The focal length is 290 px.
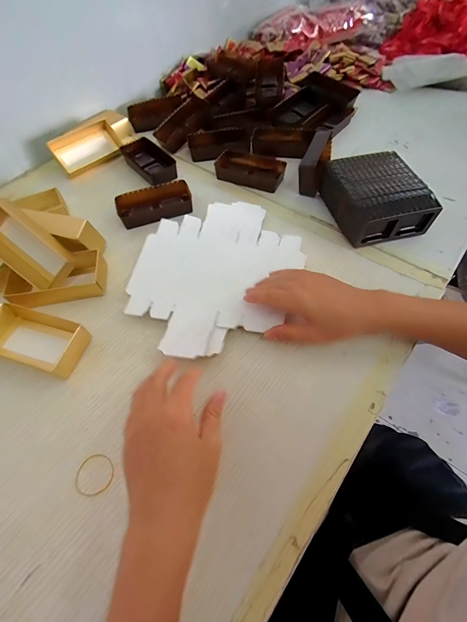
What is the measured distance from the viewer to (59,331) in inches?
14.30

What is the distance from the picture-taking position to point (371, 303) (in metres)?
0.295

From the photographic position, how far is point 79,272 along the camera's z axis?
1.376ft

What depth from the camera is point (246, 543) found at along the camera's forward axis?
0.247 m

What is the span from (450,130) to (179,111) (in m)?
0.538

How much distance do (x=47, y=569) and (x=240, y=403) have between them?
21.9 cm

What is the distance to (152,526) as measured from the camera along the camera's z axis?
189 millimetres

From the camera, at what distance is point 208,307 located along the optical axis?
0.360 metres

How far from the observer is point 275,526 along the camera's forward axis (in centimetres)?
25.2

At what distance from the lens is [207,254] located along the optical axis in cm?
40.4

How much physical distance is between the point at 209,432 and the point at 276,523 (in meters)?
0.103

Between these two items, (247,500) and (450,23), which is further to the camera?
(450,23)

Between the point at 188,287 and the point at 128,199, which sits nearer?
the point at 188,287

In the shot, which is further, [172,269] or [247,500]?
[172,269]

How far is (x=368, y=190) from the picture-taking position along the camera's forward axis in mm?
393

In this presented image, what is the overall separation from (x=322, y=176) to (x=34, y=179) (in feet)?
1.685

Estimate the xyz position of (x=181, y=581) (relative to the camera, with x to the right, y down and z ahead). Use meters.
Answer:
(-0.033, 0.170, 0.185)

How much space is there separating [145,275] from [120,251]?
0.249 ft

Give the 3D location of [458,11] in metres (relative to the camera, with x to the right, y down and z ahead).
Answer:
(0.553, -0.736, 0.723)

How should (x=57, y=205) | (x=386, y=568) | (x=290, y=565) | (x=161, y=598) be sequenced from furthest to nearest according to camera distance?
(x=57, y=205), (x=386, y=568), (x=290, y=565), (x=161, y=598)

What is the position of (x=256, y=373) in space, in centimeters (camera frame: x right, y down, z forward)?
(2.5, 6.8, 32.0)

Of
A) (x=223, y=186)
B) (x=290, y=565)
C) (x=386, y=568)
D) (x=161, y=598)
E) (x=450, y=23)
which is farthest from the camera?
(x=450, y=23)

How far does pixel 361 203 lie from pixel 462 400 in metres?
0.960
